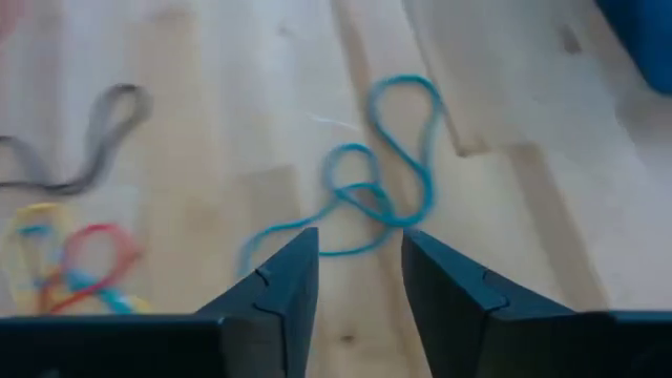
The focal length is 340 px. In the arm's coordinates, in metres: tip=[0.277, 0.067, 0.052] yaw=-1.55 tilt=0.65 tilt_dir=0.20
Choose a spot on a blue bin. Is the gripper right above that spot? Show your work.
Blue bin: pixel (641, 17)
Going straight down, the gripper lands at: (373, 260)
Gap right in the picture: about 0.142 m
Gap up in the picture: about 0.120 m
Picture right, in the arm's axes = (cos(yaw), sin(yaw)) = (cos(-1.55), sin(-1.55)) = (0.021, -1.000)
Picture up, in the arm's axes = (-sin(yaw), cos(yaw)) = (1.000, 0.021)
Move = gap right * picture right + gap up * picture up = 0.142 * (0.021, -1.000) + 0.120 * (1.000, 0.021) = (0.123, -0.139) m
Target = tip + move = (0.277, 0.067) + (0.123, -0.139) = (0.400, -0.072) m
Distance to move = sqrt(0.123^2 + (-0.139)^2) = 0.186 m
Lined up (within 0.02 m)? 0.186 >= 0.02, so no
